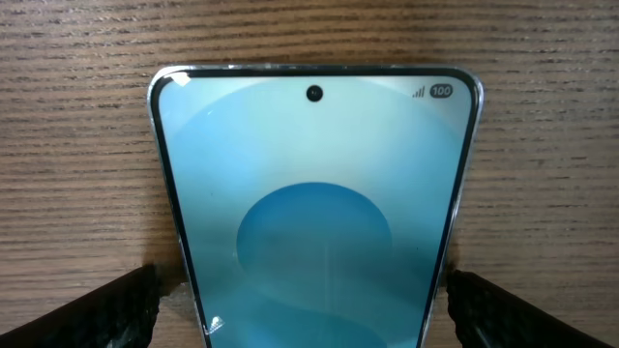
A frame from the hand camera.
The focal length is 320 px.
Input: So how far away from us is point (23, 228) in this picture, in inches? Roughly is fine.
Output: 3 in
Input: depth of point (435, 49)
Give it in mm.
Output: 71 mm
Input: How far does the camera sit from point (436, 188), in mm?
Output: 78 mm
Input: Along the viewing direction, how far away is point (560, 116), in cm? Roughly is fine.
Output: 8 cm
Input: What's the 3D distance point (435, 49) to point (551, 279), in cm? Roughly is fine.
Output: 9 cm
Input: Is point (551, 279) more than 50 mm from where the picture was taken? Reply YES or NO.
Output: YES
